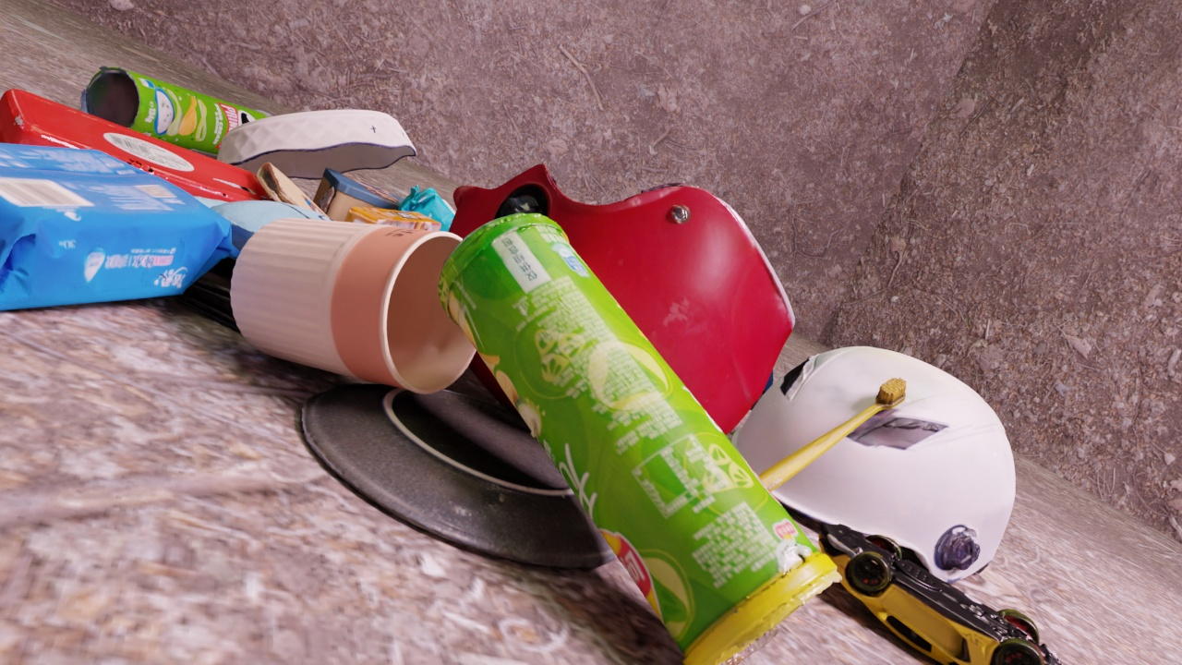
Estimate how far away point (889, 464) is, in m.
0.655
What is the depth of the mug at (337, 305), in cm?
45.8
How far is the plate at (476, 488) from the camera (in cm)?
43.6
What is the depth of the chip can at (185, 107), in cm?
93.8
